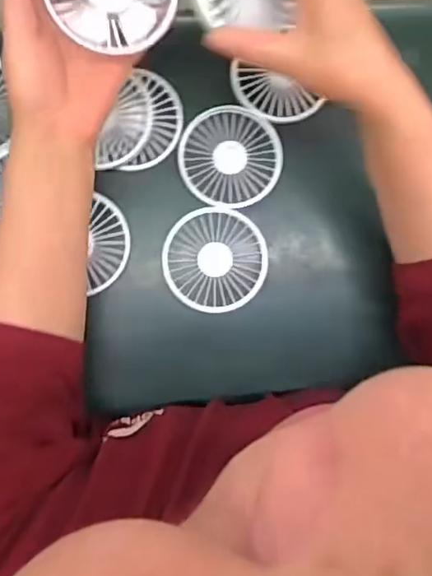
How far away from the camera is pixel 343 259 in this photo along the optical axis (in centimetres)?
49.8

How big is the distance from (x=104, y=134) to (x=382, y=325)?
0.941 feet

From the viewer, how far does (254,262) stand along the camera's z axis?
49.6cm

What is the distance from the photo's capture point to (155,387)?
1.562ft

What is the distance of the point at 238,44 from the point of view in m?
0.347

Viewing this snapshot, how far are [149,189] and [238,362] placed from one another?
0.543ft

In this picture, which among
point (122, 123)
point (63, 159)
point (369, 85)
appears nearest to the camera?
point (369, 85)

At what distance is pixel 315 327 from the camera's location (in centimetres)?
49.1

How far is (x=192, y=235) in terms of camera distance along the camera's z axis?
49.2 centimetres

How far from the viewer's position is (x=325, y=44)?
0.340m

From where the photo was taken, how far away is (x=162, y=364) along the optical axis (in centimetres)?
47.9

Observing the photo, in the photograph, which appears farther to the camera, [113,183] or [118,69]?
[113,183]

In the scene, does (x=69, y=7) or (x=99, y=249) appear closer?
(x=69, y=7)

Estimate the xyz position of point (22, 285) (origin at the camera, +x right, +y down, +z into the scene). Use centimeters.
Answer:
(-13.4, -0.2, 39.4)

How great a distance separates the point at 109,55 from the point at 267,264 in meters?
0.217

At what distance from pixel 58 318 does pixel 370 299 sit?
25.9 cm

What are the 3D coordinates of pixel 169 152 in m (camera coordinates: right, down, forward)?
(-0.041, -0.118, 0.486)

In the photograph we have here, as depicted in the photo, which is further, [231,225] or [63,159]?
[231,225]

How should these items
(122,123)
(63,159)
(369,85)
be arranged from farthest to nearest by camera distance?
1. (122,123)
2. (63,159)
3. (369,85)

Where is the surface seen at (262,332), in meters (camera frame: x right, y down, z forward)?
(0.040, 0.038, 0.488)

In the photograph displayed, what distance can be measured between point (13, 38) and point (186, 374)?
285mm

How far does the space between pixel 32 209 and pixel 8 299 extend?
66 mm

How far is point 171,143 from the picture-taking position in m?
0.485
